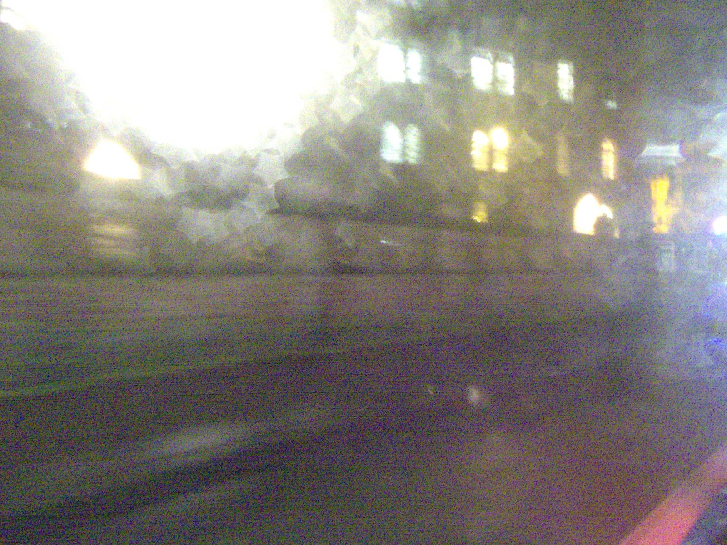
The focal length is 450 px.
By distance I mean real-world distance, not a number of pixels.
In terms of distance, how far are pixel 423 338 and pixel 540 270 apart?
14.8ft

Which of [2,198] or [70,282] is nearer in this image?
[2,198]

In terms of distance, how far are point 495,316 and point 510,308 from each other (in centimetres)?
72

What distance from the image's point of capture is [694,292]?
961 inches

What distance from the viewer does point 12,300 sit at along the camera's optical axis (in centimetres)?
458

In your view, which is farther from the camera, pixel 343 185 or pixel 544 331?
pixel 343 185

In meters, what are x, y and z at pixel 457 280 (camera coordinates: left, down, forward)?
(-1.88, 0.16, 8.96)

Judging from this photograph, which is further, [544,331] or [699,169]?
[699,169]

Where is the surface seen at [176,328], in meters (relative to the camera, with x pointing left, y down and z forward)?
(2.32, 0.67, 5.68)

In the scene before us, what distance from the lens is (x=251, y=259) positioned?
253 inches

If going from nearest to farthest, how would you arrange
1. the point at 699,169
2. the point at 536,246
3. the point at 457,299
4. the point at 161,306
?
the point at 161,306 < the point at 457,299 < the point at 536,246 < the point at 699,169

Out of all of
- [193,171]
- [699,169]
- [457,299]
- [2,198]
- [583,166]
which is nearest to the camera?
[2,198]

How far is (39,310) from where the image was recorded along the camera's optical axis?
4724mm

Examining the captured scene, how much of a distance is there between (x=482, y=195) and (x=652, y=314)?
37.9 feet

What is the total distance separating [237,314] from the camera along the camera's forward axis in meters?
6.14

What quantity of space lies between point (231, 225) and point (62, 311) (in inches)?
84.6

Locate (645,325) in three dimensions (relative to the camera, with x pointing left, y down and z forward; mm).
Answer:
(-6674, 1217, 10527)

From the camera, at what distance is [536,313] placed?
10951 mm

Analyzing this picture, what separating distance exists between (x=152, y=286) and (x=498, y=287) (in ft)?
23.3

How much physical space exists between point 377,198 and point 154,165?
9741 millimetres

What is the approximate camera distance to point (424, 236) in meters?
8.48

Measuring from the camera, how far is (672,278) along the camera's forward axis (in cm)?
2555

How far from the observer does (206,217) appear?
5932 millimetres
